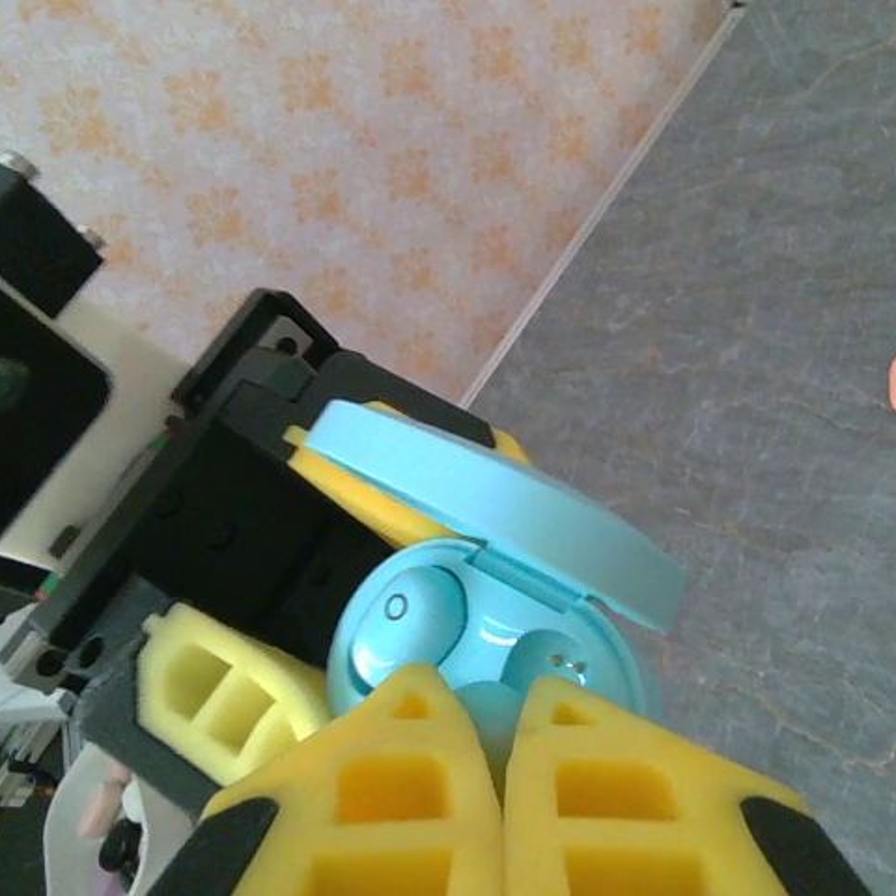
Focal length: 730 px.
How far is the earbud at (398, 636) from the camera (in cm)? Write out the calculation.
Physical size ≈ 2.2 cm
Endpoints: (359, 676), (457, 578)
Size in pixels = √((457 - 359)² + (676 - 578)²) = 139 px
Distance from the camera = focal length × physical size / size in pixels = 730 × 2.2 / 139 = 11.6 cm
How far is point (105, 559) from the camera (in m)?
0.14
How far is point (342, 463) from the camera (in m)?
0.10
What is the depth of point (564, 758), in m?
0.07
